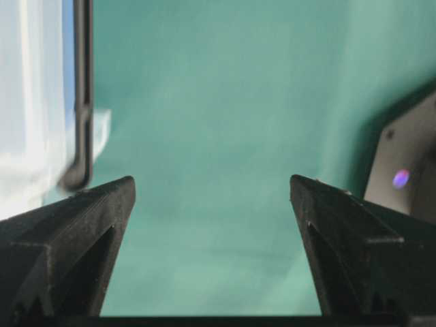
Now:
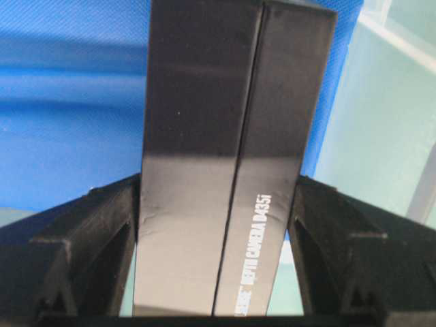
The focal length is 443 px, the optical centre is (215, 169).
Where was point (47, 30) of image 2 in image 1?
out of view
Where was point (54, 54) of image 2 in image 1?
out of view
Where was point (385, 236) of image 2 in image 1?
on the gripper
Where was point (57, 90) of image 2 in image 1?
out of view
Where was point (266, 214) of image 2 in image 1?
out of view
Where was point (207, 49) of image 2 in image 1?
out of view
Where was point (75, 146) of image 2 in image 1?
out of view
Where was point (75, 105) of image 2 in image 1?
out of view
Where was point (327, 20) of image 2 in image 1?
out of view
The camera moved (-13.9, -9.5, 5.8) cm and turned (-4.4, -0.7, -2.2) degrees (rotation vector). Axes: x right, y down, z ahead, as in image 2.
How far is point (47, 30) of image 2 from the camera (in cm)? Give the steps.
Same point in image 1: out of view, so can't triangulate
Depth by eye ≈ 22.0 cm
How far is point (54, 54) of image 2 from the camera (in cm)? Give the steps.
Same point in image 1: out of view, so can't triangulate
Depth by eye ≈ 22.6 cm
